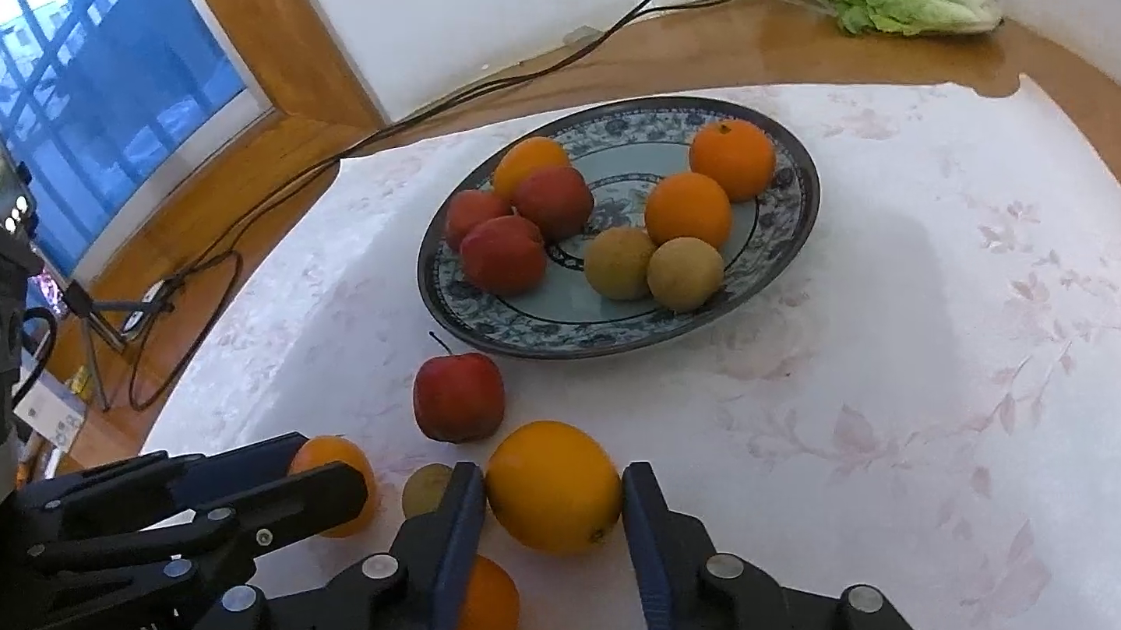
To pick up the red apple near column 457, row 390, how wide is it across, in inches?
I'd estimate 1.2 inches.
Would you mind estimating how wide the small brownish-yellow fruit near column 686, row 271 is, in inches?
Approximately 1.0 inches.
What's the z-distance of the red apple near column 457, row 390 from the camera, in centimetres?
Its depth is about 14.5 centimetres.
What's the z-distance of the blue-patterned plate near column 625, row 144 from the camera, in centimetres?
Estimated at 23.7 centimetres.
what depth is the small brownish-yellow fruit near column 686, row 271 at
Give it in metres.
Estimated at 0.142 metres.
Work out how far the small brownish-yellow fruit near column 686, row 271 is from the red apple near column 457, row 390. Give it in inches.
Roughly 3.1 inches in a straight line.
